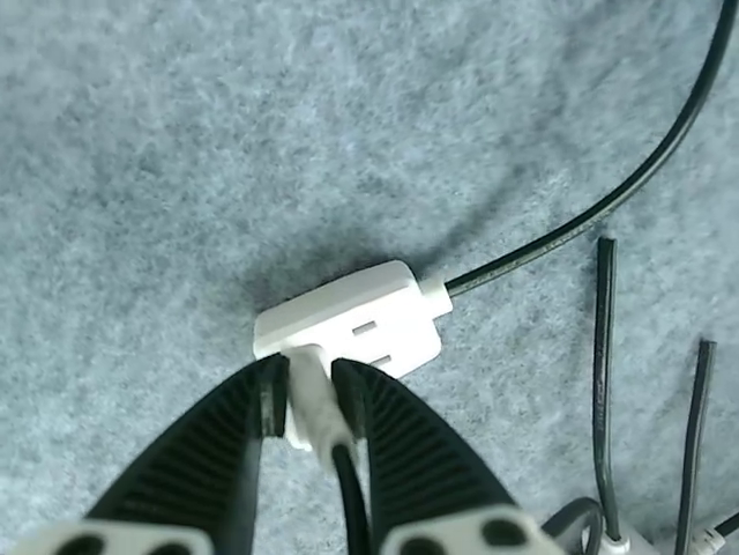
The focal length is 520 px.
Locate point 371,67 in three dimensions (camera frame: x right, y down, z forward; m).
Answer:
(0.002, -0.051, 0.130)

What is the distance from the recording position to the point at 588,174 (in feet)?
0.496

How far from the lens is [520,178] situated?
0.490 feet

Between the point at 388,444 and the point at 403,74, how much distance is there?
0.089m

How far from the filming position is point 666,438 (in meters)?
0.211

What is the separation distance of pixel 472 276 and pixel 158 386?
4.00 inches

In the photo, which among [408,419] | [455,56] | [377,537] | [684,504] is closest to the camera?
[377,537]

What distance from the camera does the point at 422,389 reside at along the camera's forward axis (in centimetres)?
18.0

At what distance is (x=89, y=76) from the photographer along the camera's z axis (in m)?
0.120

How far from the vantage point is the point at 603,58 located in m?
0.138

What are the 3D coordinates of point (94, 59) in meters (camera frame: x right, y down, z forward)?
(-0.060, -0.048, 0.119)

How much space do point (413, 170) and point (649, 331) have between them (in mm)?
105

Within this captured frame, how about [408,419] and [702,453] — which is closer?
[408,419]

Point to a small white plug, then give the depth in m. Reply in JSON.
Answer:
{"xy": [315, 421], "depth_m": 0.113}

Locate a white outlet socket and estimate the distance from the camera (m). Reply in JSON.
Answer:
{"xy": [346, 318], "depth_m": 0.149}

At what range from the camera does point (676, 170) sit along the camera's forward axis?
0.155m

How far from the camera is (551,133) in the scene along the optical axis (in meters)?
0.144

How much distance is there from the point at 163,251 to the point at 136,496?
74 mm
